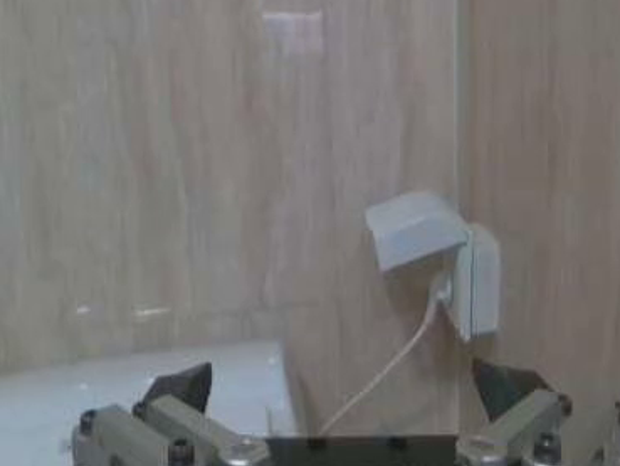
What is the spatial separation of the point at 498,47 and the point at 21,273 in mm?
676

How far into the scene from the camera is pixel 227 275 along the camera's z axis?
79.2cm

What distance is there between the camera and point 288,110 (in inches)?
29.80

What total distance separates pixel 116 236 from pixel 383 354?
41.2 cm

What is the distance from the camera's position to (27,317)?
77.8 centimetres

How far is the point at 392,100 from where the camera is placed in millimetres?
766

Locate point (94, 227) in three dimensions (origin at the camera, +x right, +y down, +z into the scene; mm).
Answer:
(-302, -6, 764)

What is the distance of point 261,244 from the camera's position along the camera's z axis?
78.8 cm

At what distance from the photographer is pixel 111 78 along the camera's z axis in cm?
73.1

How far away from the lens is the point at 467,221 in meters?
0.759

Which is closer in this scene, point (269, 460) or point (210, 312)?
point (269, 460)

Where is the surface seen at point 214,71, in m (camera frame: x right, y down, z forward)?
(-0.131, -0.166, 0.739)

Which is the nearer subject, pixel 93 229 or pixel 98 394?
pixel 98 394

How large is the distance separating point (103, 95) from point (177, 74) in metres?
0.101

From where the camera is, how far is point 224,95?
747 mm

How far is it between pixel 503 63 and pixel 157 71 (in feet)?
1.470

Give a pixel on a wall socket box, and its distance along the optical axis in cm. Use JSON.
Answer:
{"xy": [419, 233], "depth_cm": 65.8}

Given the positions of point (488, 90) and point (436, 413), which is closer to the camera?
point (488, 90)
